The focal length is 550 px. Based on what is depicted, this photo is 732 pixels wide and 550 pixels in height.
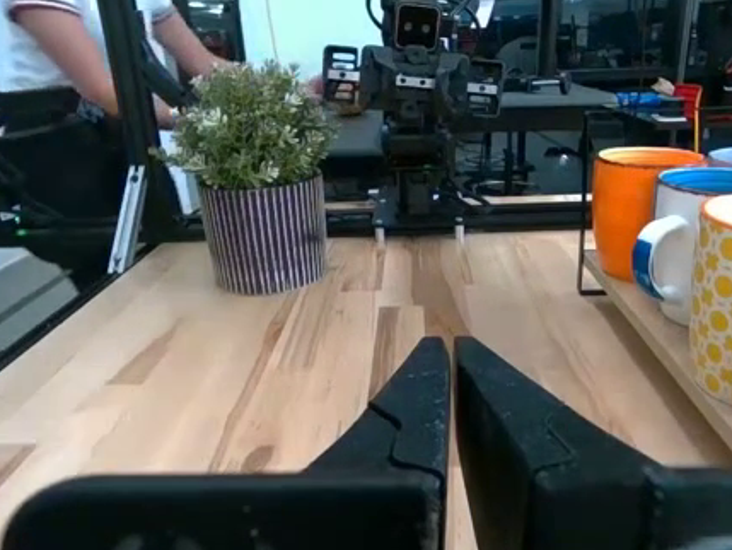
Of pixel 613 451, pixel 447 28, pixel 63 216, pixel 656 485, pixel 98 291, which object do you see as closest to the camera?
pixel 656 485

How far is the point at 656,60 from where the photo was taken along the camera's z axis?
268.7cm

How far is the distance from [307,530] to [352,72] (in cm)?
57.3

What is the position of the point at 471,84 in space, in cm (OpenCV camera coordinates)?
(10.9, -19.4, 55.6)

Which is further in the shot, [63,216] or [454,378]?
[63,216]

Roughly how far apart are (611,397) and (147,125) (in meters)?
0.622

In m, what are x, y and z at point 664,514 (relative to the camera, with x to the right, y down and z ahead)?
(0.020, 0.016, 0.035)

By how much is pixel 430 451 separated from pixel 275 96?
0.522m

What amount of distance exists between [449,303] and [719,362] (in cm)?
28.1

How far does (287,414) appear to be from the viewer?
1.318 feet

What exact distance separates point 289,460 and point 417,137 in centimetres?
45.8

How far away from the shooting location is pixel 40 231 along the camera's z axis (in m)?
0.815

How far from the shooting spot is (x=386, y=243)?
0.731 m

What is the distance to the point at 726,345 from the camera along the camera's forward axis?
28.8 cm

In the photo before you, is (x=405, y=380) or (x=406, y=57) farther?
(x=406, y=57)

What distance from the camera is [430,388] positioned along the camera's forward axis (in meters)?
0.079

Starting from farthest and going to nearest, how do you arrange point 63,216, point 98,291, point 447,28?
point 63,216 → point 98,291 → point 447,28

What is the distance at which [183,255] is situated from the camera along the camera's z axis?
73.6cm

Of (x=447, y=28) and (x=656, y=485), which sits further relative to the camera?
(x=447, y=28)

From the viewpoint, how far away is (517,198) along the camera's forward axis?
31.40 inches

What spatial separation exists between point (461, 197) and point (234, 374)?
1.468 feet

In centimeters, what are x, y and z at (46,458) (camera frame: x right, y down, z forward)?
(-20.9, 12.0, 37.7)

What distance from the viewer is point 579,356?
0.444 metres
